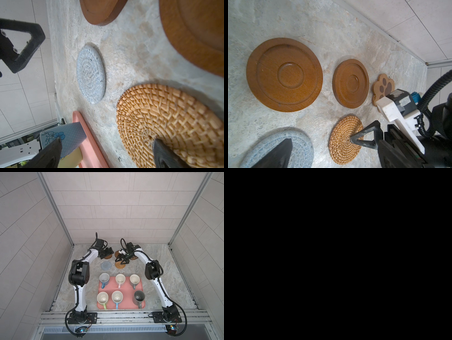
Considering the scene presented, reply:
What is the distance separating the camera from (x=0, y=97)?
0.48 m

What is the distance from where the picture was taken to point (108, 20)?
0.12 meters

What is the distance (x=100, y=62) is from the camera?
5.80 inches

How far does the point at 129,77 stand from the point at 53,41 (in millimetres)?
423

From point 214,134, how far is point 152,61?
6.3 centimetres

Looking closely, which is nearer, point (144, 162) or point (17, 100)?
point (144, 162)

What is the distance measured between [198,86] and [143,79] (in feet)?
0.14

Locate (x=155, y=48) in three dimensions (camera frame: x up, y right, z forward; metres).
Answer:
(0.028, 0.037, 0.087)

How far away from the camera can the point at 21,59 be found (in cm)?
14.0

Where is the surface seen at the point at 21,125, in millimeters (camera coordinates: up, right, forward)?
(-286, -671, 629)

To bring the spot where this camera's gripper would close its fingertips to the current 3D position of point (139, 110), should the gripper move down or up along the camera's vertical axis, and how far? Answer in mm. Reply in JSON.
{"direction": "up", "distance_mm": 29}

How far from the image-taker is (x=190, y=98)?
0.234 feet

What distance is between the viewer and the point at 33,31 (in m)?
0.12

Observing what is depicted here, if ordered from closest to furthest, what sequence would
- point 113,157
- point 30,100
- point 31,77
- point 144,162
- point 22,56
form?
1. point 144,162
2. point 22,56
3. point 113,157
4. point 31,77
5. point 30,100

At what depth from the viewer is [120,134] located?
0.14 meters

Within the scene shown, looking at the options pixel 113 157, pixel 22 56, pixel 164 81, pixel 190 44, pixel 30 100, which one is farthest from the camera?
pixel 30 100

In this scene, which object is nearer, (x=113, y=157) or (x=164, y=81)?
(x=164, y=81)

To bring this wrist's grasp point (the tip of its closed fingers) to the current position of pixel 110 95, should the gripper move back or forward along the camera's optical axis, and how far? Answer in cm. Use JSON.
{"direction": "forward", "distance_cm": 5.8}

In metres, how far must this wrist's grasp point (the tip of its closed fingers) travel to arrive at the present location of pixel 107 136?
0.09

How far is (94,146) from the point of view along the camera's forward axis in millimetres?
208

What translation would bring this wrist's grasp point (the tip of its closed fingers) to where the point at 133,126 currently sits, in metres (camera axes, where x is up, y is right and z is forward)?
(0.007, 0.034, 0.025)

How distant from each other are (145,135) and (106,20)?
0.13 m

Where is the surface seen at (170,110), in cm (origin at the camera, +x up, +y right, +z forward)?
(-2.1, 4.8, 8.1)

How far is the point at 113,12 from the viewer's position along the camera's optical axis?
0.11 metres

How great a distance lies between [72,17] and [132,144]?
0.25 meters

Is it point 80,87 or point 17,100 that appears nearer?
point 80,87

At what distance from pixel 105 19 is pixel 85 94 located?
0.458 ft
